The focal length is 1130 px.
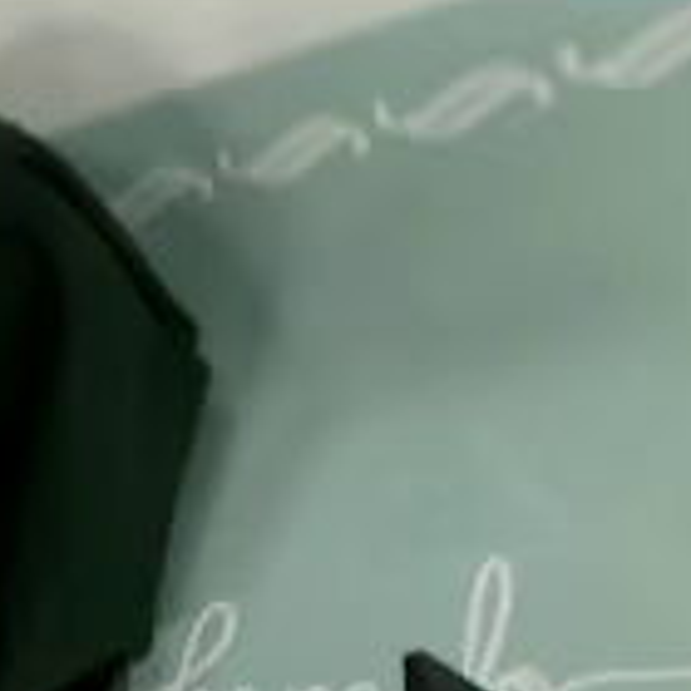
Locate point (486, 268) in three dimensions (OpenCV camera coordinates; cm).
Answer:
(2.7, -1.5, 22.7)

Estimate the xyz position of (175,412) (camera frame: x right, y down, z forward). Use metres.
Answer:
(-0.039, 0.015, 0.256)

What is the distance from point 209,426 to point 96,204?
56 millimetres

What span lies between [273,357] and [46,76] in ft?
0.268

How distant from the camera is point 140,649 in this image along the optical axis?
26.9 centimetres

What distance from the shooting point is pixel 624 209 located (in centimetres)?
21.5

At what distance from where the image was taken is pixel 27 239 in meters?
0.250

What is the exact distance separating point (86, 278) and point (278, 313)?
44mm

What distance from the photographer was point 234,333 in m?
0.249

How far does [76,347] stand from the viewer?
0.250 metres

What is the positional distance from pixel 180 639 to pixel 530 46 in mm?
156

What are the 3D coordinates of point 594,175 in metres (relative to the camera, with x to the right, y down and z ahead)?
(0.045, -0.031, 0.217)

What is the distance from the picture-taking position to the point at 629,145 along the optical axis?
214 millimetres

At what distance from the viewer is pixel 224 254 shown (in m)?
0.248

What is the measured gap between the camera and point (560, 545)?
229 mm

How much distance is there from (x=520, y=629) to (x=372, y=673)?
37 mm

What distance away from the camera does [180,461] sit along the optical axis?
0.849 ft

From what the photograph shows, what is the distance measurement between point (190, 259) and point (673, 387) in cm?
10.5
